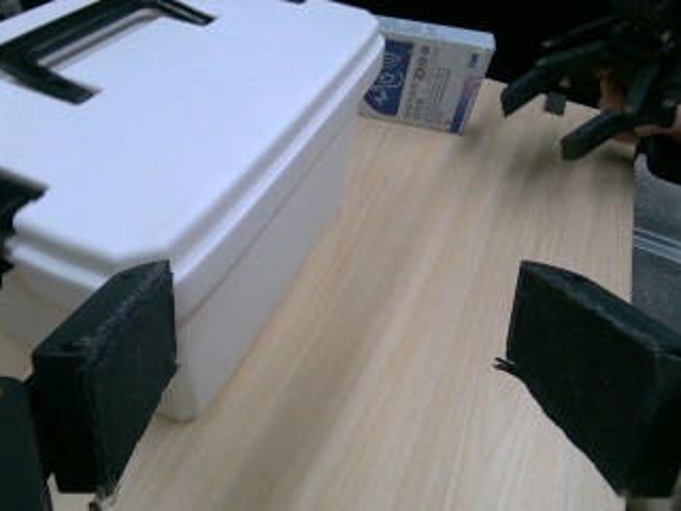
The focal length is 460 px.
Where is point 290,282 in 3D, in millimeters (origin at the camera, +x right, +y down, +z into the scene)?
(-35, 18, 318)

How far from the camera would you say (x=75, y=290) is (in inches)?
5.36

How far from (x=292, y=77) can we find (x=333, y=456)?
0.191 meters

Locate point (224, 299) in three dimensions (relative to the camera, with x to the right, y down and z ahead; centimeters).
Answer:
(-5.3, 2.0, 20.7)

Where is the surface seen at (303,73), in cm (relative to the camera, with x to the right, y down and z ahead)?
(-1.8, -8.6, 21.6)

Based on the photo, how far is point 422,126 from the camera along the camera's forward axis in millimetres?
471

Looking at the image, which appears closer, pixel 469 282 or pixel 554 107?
pixel 469 282

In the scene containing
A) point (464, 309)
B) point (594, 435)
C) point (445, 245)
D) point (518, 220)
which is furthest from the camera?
point (518, 220)

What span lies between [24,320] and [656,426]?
0.258 m

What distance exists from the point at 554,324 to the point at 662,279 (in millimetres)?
1430

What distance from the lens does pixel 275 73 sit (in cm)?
21.4

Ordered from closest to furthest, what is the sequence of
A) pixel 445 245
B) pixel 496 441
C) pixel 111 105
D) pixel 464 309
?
1. pixel 111 105
2. pixel 496 441
3. pixel 464 309
4. pixel 445 245

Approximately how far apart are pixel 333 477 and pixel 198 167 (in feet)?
0.554

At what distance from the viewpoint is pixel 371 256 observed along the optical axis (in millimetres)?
344

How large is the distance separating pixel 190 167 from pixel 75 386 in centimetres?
11.4

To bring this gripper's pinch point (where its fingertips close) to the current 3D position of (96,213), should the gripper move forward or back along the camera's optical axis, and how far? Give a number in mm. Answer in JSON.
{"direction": "forward", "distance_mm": 27}

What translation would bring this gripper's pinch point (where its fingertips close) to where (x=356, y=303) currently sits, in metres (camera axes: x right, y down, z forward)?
(0.010, 0.025, 0.199)

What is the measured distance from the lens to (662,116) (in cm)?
34.1

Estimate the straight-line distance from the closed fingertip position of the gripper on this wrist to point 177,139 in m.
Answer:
0.100

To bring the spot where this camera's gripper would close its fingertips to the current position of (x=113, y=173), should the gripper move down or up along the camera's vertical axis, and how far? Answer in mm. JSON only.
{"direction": "up", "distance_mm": 36}

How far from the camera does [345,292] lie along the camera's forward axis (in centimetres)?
31.9

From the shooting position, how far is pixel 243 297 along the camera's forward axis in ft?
0.759

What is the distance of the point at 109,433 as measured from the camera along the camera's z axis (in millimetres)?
66

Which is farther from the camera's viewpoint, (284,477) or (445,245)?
(445,245)

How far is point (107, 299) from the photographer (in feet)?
0.251

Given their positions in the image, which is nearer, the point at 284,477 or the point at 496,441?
the point at 284,477

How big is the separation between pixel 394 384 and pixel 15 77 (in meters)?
0.247
